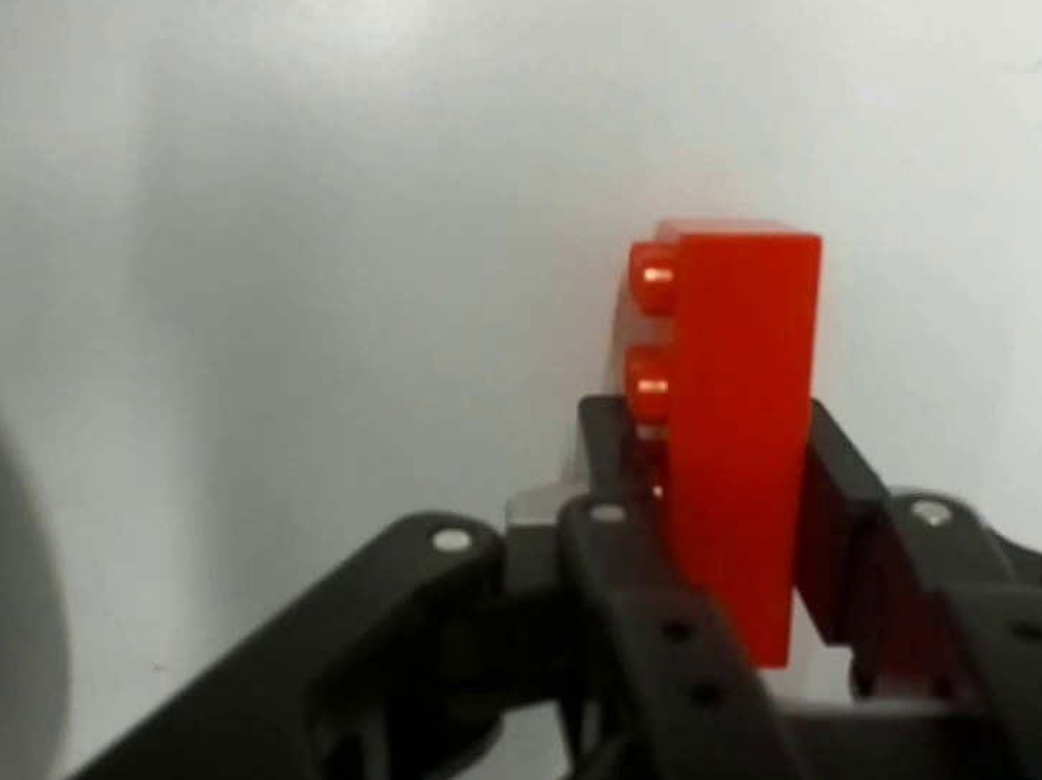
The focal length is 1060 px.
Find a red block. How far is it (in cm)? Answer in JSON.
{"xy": [743, 423], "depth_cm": 14.8}
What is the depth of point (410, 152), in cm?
16.7
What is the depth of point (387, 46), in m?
0.163
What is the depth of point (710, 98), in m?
0.168
